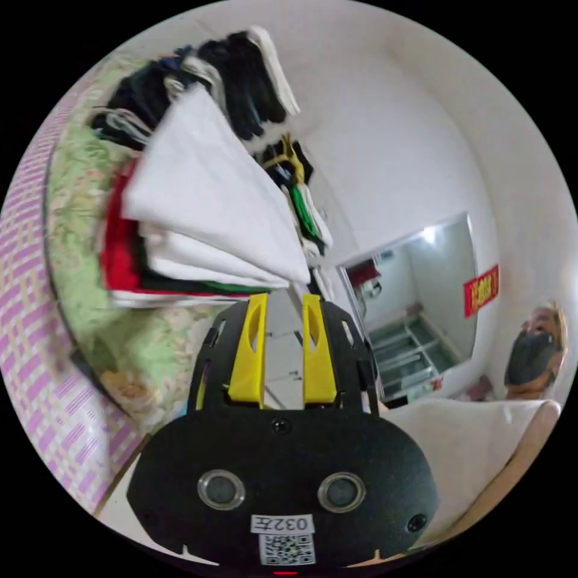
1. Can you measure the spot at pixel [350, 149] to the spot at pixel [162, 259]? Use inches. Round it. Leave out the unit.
66
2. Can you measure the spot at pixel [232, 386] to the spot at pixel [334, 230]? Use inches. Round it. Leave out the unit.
61
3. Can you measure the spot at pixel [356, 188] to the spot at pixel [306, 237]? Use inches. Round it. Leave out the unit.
41
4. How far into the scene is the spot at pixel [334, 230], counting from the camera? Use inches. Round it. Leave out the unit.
55
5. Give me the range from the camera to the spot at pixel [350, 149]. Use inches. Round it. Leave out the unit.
43
